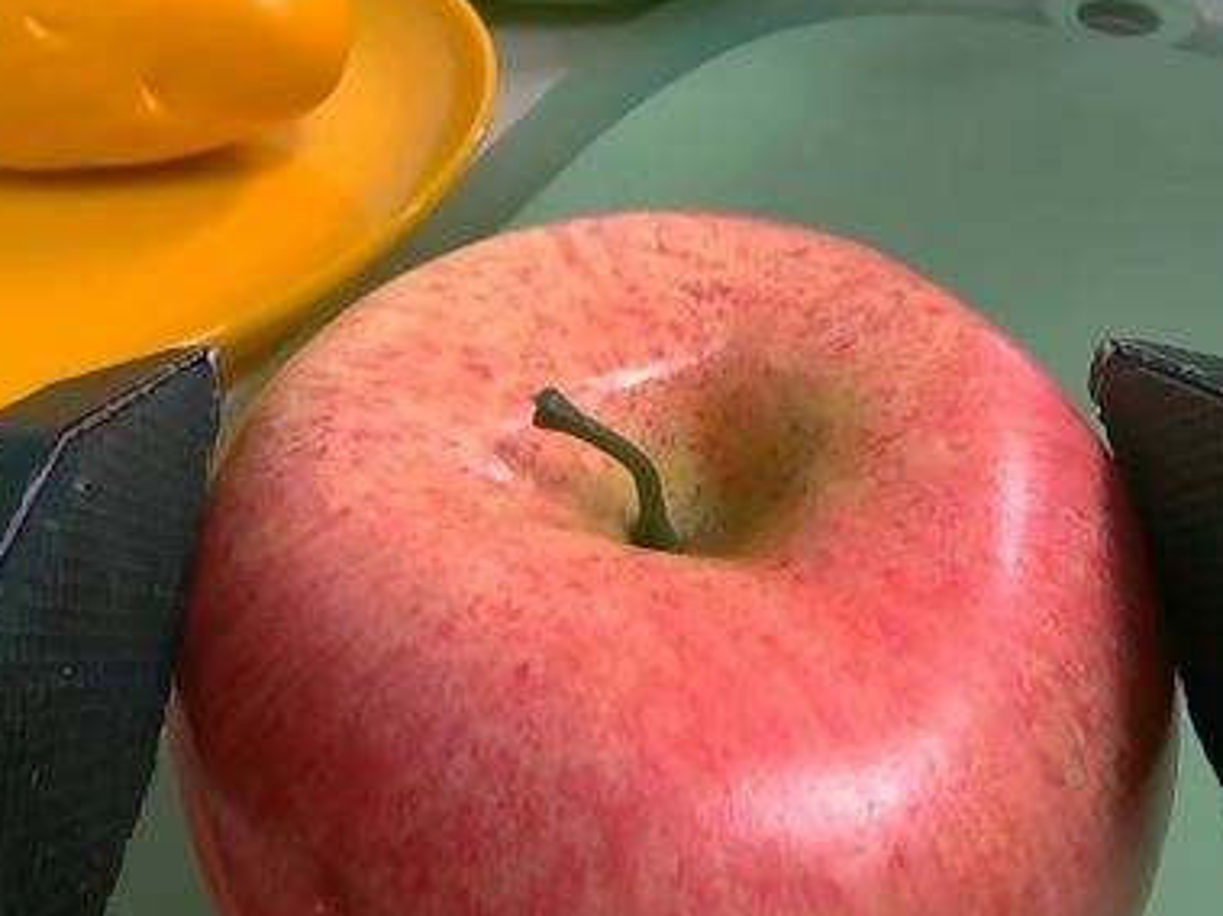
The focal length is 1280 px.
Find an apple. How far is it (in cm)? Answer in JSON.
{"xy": [679, 675], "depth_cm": 7.2}
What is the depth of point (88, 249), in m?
0.224
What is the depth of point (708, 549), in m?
0.094
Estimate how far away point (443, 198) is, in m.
0.237
